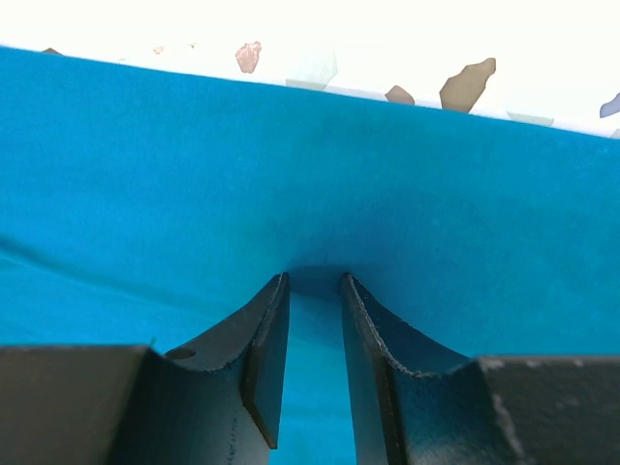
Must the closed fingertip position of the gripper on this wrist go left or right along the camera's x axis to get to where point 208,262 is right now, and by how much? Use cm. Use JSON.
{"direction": "left", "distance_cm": 4.5}

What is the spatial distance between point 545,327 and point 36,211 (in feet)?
0.720

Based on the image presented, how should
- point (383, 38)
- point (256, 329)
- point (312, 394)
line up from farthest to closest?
1. point (312, 394)
2. point (383, 38)
3. point (256, 329)

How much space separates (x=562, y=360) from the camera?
1.30 inches

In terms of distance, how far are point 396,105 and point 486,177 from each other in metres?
0.038

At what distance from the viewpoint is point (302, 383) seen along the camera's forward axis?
0.178 m

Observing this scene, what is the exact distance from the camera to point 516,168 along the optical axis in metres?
0.123

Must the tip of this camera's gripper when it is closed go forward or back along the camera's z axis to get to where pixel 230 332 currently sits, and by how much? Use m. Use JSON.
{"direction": "back", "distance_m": 0.061}

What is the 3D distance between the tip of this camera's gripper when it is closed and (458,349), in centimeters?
6.4

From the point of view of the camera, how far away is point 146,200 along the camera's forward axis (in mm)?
156

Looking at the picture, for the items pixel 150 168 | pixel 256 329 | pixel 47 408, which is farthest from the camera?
pixel 150 168

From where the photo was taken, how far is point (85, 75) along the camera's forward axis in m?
0.141

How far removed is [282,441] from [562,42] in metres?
0.205

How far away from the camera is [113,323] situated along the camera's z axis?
18.8cm

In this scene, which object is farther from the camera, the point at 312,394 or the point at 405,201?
the point at 312,394

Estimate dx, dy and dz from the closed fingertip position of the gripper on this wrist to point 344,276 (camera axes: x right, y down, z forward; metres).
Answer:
(0.011, -0.004, -0.006)

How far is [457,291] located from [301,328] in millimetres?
67

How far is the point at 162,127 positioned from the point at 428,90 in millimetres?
97

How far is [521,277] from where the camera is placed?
5.39 inches

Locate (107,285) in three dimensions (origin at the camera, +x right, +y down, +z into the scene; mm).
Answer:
(-99, 22, 179)

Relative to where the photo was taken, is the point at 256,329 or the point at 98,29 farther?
the point at 98,29

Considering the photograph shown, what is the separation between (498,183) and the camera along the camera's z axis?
0.126 m

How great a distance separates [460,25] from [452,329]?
0.352ft

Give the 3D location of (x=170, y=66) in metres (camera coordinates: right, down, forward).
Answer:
(-0.052, -0.061, 0.135)

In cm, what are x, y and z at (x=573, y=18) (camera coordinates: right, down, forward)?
(7.2, -6.2, 10.6)

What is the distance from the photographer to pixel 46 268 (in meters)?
0.181

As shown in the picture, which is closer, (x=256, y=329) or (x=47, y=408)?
(x=47, y=408)
